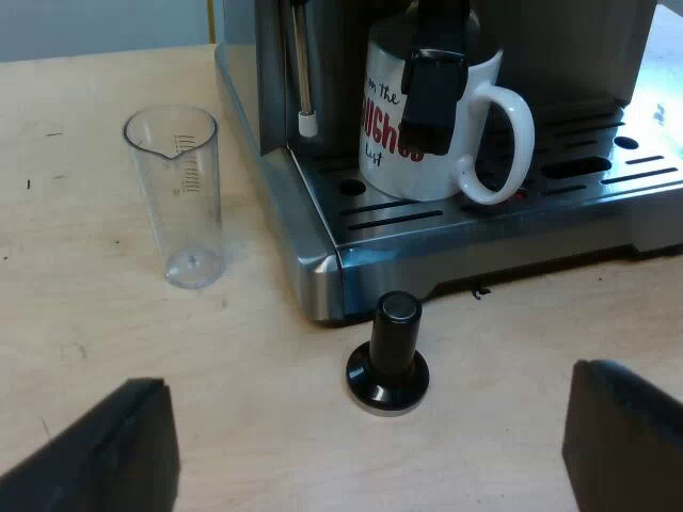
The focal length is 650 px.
Prompt: Order the point at (616, 108) and the white mug seen at (415, 178) by distance to the camera: which is closest? Answer in a sentence.
Response: That's the white mug seen at (415, 178).

Prompt: what depth is the espresso machine seen at (310, 256) at
[cm] Answer in a sentence.
Response: The depth is 38.5 cm.

Prompt: Is it the case that the point at (40, 144) lies farther from the camera than the wooden table seen at (96, 320)?
Response: yes

Prompt: If I'm looking through this camera, how far away is the point at (615, 472)? [cm] Tell me briefly.
Response: Estimated at 10.2 cm.

Prompt: Can you tell how far the thin steam pipe seen at (304, 64) is from the camera? [cm] Tell me briefly.
Response: 39.9 cm, roughly.

Prompt: Estimate how far from the lens the black knob seen at (387, 357) is. [cm] Tell me briefly.
Response: Roughly 35.5 cm.

Prompt: Camera-to-point at (40, 162) range? [cm] Answer in a sentence.
Response: The depth is 51.6 cm.

